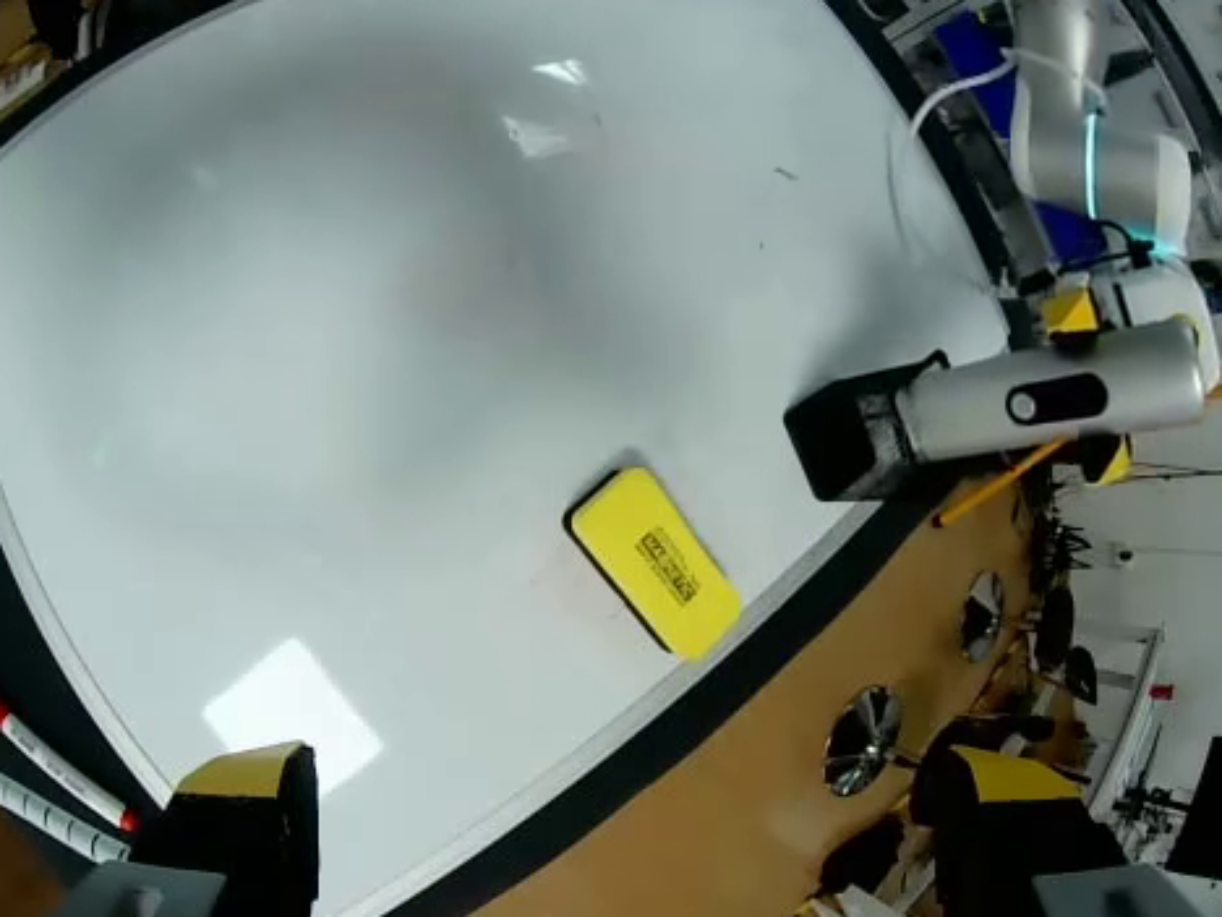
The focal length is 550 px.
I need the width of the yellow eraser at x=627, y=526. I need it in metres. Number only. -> 0.050
